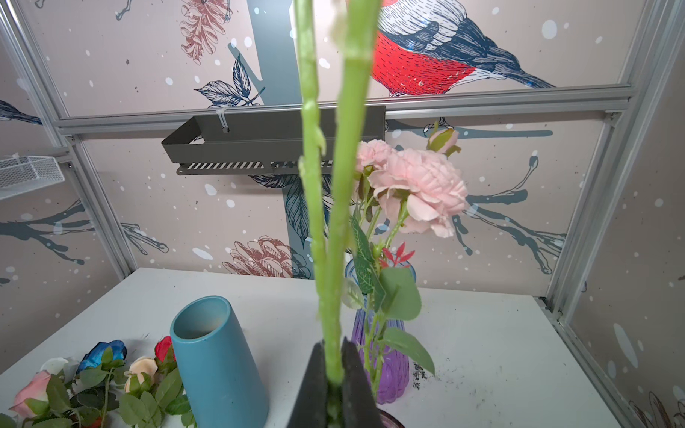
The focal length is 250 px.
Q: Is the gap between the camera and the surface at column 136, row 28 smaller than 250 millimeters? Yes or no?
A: no
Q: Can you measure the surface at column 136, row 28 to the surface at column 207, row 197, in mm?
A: 373 millimeters
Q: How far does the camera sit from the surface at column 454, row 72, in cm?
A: 47.6 centimeters
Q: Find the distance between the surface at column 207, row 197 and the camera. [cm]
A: 67.6 centimeters
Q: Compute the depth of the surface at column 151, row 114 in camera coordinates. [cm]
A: 56.0 centimeters
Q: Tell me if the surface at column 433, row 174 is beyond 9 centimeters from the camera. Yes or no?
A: yes
